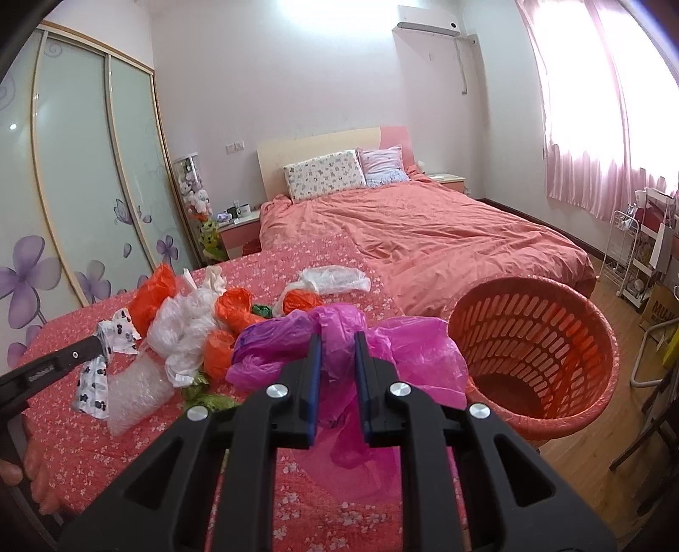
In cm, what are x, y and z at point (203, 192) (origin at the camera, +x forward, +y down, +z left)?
(210.3, -79.6, 125.8)

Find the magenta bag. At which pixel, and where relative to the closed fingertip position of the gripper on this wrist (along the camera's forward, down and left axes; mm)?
[408,348], offset (-1, 0, -35)

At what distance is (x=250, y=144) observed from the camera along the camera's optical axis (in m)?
2.147

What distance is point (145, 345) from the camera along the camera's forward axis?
272mm

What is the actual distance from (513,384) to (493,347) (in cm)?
10.9

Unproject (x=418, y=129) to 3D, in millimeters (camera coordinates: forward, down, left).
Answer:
(2399, -1598, -866)

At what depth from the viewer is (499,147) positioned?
7.737ft

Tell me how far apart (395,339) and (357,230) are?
1274mm

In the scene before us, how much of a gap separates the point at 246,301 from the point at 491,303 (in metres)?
0.386

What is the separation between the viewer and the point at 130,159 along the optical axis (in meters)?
1.329

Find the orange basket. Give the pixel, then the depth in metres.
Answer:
(535, 348), 0.374 metres

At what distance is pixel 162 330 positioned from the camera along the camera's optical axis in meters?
0.265

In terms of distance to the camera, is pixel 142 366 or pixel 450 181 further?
pixel 450 181

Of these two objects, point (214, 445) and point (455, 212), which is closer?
point (214, 445)

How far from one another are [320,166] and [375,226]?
1.100m

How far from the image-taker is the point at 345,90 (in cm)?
208.4

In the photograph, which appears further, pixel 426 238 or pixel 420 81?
pixel 420 81

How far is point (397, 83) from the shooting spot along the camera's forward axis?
83.35 inches

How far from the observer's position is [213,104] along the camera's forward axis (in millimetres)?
1864
